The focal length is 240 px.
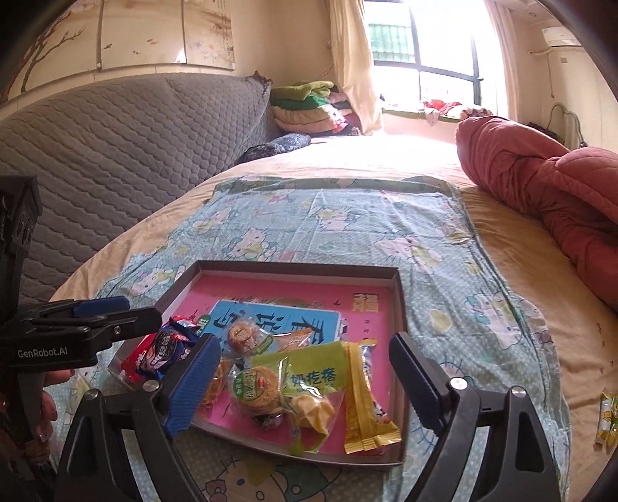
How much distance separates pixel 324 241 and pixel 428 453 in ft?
1.123

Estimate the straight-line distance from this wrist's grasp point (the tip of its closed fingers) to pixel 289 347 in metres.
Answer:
0.082

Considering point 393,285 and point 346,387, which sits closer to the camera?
point 346,387

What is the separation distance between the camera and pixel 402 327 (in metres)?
0.217

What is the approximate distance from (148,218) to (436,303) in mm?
766

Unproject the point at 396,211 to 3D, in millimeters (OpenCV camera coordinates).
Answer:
(189, -125, 466)

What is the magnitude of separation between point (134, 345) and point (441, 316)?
1.219ft

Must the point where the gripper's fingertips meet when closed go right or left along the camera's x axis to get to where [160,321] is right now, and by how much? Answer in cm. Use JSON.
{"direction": "left", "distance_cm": 10.1}

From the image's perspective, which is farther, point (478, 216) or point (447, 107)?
point (447, 107)

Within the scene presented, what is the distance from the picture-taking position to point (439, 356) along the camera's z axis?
20.2 centimetres

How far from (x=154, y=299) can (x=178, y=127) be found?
811 mm

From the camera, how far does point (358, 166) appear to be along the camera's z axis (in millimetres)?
767

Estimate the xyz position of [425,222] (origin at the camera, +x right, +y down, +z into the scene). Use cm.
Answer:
(23.8, -9.7, 42.7)

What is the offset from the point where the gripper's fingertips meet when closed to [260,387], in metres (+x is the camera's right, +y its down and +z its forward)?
(-0.033, 0.045, 0.019)

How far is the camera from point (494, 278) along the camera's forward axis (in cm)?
27.1

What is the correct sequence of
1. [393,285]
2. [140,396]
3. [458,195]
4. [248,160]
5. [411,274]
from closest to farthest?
[140,396], [393,285], [411,274], [458,195], [248,160]

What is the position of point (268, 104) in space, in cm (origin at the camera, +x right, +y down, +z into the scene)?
(-27.7, -120.3, 140.4)

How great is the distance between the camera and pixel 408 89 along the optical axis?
2265 mm

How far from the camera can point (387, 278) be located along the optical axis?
28.6 centimetres

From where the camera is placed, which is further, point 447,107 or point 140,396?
point 447,107

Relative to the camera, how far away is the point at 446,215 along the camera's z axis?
17.02 inches

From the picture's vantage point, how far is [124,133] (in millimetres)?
511

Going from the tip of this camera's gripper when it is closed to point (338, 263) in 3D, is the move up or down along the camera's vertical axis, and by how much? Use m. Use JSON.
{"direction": "up", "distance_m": 0.047}

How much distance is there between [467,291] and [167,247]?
0.555 m

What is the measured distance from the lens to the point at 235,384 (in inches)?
5.99

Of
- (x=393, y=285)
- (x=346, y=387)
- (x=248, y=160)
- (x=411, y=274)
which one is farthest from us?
(x=248, y=160)

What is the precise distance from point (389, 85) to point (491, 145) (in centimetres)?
289.3
